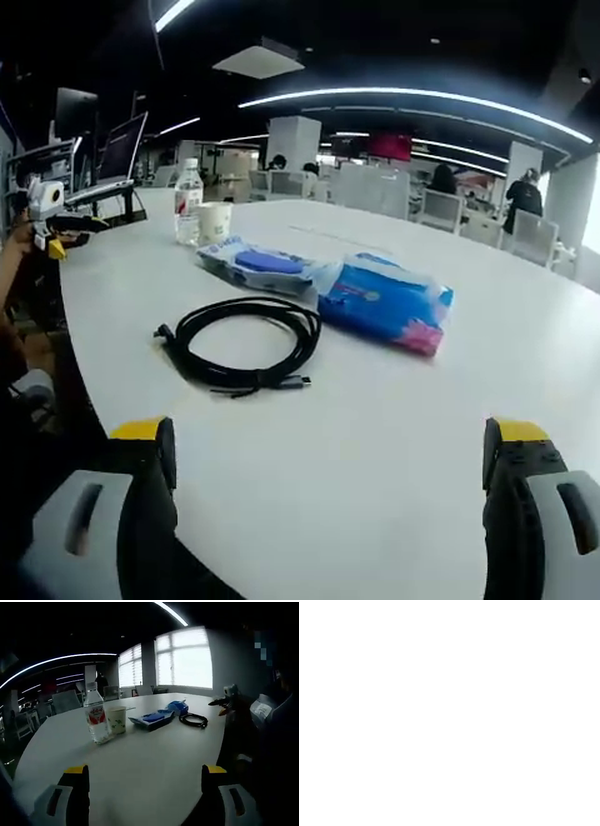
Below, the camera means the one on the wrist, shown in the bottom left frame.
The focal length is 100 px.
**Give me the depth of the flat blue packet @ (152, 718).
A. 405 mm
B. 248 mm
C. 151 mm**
A

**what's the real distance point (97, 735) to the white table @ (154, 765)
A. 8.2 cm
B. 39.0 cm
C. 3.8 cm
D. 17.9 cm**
D

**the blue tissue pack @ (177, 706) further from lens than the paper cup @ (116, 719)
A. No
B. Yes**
B

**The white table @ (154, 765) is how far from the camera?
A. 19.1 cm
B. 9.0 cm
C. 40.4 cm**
A

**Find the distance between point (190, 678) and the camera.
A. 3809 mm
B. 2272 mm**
B

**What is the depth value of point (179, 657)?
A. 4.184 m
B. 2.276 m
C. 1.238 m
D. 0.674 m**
B

